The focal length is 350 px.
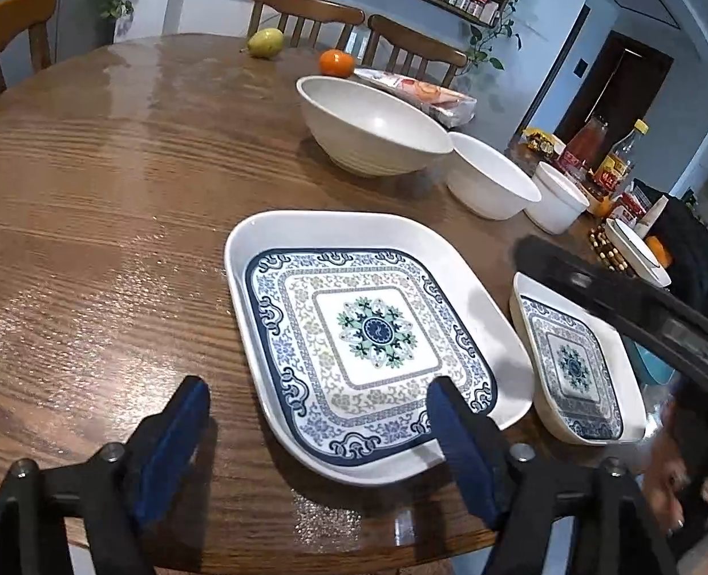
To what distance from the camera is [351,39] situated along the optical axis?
3.822 feet

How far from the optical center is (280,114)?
320 millimetres

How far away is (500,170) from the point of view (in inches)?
13.62

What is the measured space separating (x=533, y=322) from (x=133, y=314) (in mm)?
246

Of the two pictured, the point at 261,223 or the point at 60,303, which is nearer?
the point at 60,303

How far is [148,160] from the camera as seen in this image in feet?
0.660

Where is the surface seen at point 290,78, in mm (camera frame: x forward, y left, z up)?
(428, 85, 299)

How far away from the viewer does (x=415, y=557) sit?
104mm

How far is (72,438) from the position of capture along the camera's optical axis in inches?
3.35

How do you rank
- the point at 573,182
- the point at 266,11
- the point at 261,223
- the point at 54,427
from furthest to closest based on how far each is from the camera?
the point at 266,11, the point at 573,182, the point at 261,223, the point at 54,427

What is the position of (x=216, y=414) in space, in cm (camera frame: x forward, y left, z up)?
(11.7, 5.1, -4.8)

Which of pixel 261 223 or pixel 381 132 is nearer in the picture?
pixel 261 223

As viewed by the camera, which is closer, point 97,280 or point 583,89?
point 97,280

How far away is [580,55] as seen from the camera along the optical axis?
2.315 meters

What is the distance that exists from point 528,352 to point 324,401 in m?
0.129

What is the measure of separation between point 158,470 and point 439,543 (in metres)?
0.111

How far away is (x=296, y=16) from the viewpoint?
983 mm

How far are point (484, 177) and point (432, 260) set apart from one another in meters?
0.112

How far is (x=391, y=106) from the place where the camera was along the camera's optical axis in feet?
1.008

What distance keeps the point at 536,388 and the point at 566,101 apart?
3827mm

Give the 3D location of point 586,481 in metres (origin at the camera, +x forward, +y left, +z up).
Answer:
(0.065, -0.061, -0.049)

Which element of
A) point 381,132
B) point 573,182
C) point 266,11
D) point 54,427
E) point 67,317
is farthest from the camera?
point 266,11

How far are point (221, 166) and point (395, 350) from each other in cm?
17.0
